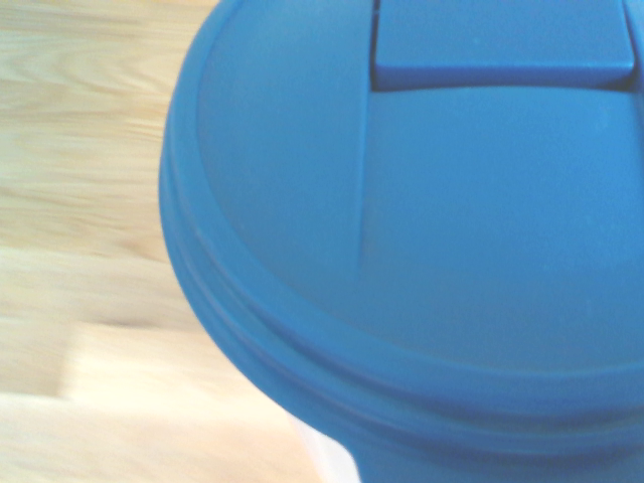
(1) I'd like the distance from the camera to the spot at pixel (13, 272). Roughly is fine.
Solution: That's 0.44 metres.
(2) What's the z-distance of the spot at pixel (156, 28) from the camera? Roughly is fine.
Solution: 0.54 metres, roughly.
(3) Estimate the camera's range to the spot at pixel (33, 47). Roughly is fine.
Solution: The spot at pixel (33, 47) sits about 0.53 metres away.
